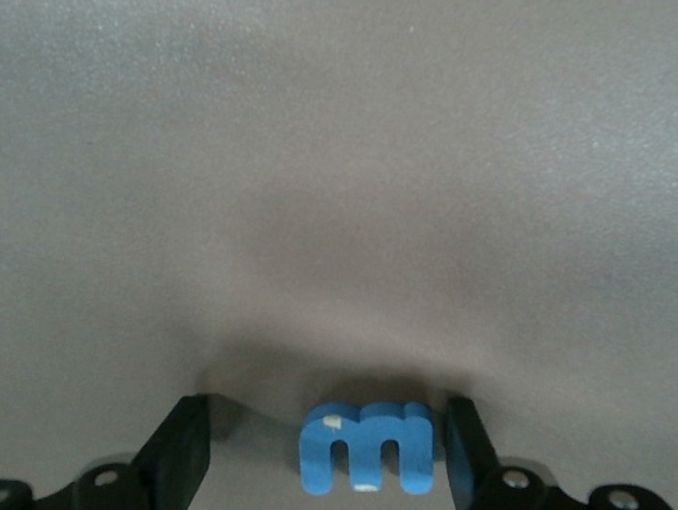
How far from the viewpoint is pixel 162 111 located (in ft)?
0.449

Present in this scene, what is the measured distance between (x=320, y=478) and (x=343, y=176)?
0.081 m

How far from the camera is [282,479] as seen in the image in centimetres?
15.9

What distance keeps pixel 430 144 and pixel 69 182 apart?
3.72 inches

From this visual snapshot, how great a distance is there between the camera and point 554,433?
0.493 ft

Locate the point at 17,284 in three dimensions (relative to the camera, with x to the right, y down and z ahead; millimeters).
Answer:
(-88, 8, 151)

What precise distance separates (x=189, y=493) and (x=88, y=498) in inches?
1.53

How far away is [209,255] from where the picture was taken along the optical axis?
14.5 centimetres

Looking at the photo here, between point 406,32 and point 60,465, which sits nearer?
point 406,32

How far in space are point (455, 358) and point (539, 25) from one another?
8.7 cm

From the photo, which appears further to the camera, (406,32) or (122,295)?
(122,295)

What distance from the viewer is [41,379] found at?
15.7cm

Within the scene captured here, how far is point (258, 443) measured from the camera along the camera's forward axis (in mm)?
157

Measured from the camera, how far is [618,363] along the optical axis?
0.473ft

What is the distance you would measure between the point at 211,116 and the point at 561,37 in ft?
0.289

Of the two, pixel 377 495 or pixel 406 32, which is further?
pixel 377 495

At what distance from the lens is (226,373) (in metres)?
0.153

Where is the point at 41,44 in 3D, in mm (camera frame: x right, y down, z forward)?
(-74, -53, 135)

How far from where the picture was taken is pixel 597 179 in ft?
0.437

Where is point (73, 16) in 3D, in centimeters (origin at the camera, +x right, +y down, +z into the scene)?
(-6.6, -5.9, 13.3)

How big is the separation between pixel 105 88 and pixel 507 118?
10.1 centimetres
